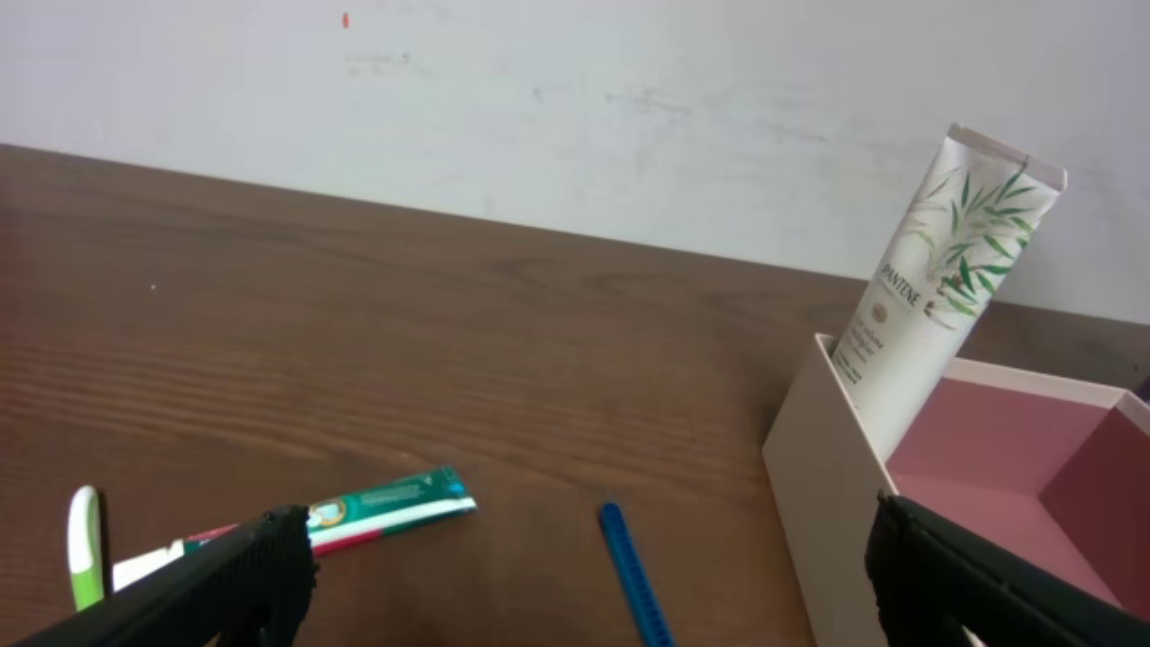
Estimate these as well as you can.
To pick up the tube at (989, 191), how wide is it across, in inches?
1.9in

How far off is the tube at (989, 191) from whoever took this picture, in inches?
9.2in

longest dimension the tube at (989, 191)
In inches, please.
5.0in

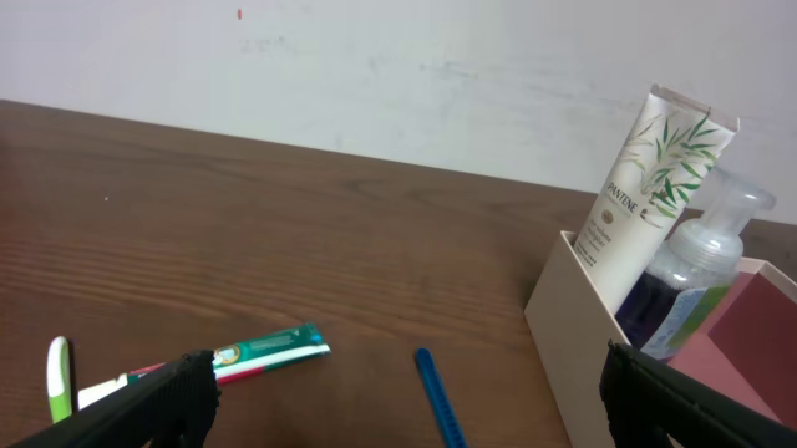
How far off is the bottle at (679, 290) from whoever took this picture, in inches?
11.0in

